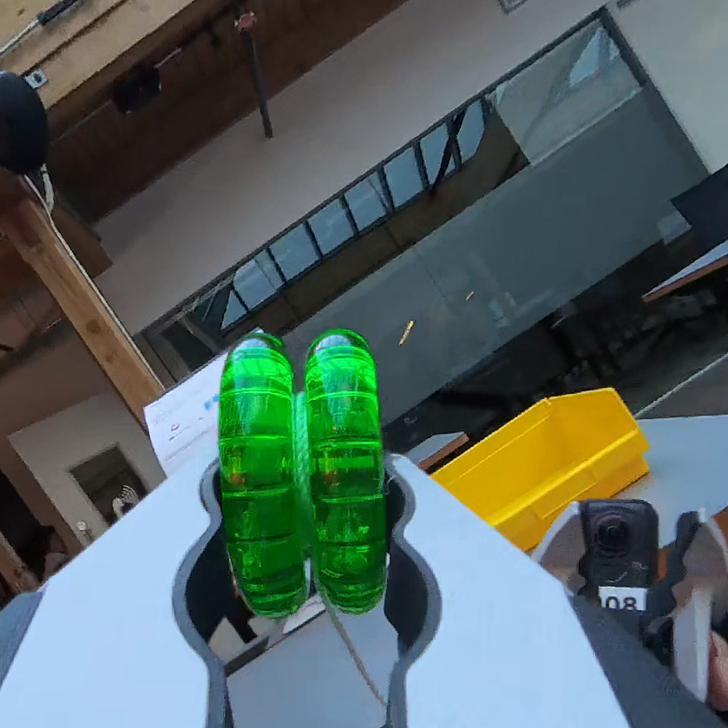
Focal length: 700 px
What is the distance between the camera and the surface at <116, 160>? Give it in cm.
I'd estimate 497.5 cm.

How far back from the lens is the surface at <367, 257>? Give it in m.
About 5.200 m from the camera.

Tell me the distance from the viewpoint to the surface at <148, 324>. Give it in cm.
488.0 cm from the camera.

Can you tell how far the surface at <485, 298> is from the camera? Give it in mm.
Its depth is about 5087 mm.

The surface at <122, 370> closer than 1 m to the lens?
No.

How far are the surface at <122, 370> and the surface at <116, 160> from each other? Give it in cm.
It comes to 202.7 cm.

